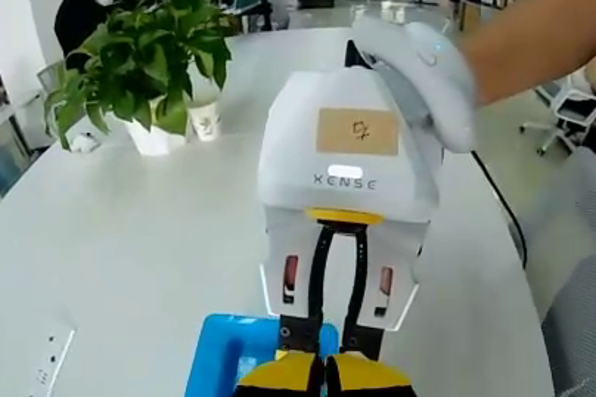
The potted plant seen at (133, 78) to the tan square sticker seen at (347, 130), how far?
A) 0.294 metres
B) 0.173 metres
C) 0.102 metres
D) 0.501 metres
D
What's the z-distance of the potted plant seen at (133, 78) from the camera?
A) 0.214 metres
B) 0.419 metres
B
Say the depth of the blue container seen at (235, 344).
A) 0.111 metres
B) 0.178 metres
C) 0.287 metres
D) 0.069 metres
C
